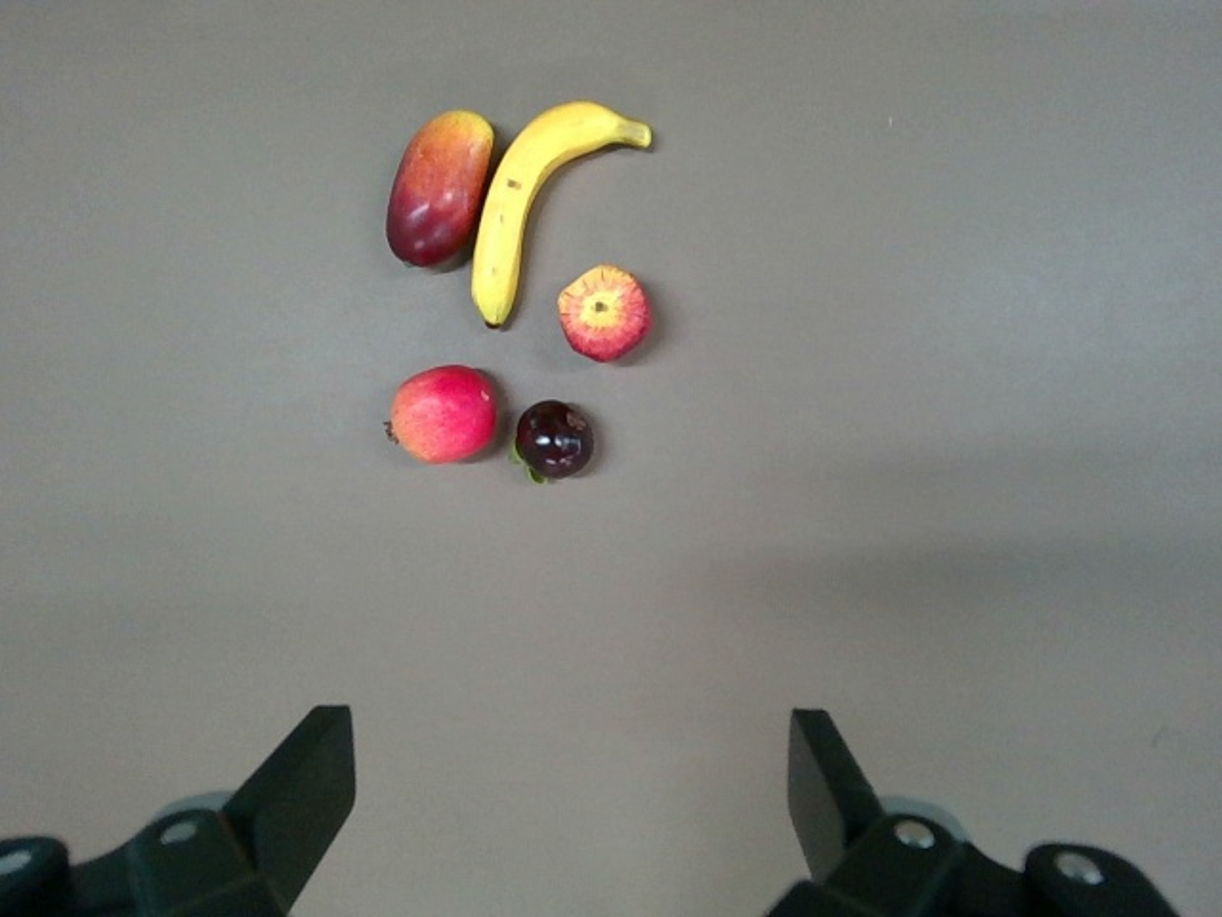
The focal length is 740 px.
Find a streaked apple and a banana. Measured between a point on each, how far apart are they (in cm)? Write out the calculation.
Streaked apple: pixel (606, 316), depth ≈ 53.0 cm
Banana: pixel (520, 191), depth ≈ 55.0 cm
Offset in the image plane ≈ 11.6 cm
Depth offset = 55.0 - 53.0 = 2.0 cm
Distance = sqrt(offset in the image plane^2 + depth offset^2) = sqrt(11.6^2 + 2.0^2) = 11.8 cm
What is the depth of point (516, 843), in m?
0.642
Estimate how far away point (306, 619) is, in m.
0.638
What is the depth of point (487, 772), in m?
0.638
